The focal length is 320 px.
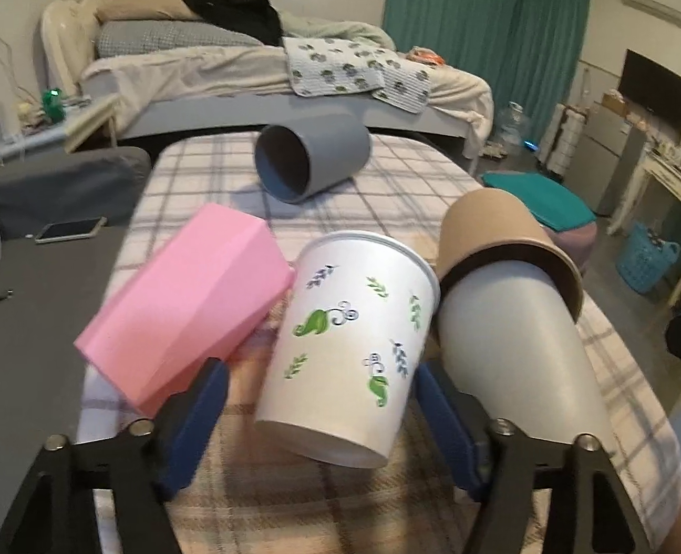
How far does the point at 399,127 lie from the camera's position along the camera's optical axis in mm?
1391

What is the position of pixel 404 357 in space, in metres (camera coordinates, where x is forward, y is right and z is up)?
(0.110, 0.023, -0.028)

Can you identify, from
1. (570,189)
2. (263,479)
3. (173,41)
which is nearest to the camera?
(263,479)

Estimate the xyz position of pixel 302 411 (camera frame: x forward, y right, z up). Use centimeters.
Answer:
(9.1, -1.1, -4.0)

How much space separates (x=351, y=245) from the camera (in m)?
0.130

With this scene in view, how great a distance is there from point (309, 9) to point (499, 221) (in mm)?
2864

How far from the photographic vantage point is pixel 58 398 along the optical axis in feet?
0.895

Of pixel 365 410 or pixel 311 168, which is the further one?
pixel 311 168

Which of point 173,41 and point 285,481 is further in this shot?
point 173,41

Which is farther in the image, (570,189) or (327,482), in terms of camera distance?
(570,189)

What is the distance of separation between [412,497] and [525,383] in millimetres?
71

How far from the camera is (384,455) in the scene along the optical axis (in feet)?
0.305

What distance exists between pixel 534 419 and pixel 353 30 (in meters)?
1.846

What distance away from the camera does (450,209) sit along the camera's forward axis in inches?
7.55

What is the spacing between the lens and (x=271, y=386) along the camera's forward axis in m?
0.104

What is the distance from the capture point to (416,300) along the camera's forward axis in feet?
0.412

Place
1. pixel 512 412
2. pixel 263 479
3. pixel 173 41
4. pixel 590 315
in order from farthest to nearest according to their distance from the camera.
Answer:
pixel 173 41 → pixel 590 315 → pixel 263 479 → pixel 512 412

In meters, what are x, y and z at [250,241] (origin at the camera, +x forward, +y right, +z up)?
(0.137, -0.039, 0.016)

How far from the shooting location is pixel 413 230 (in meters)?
0.273

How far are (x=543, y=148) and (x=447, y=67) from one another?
1432 millimetres

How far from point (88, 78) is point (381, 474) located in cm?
153.9

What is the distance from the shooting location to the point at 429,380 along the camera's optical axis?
0.100m

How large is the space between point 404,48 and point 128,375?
10.729 feet
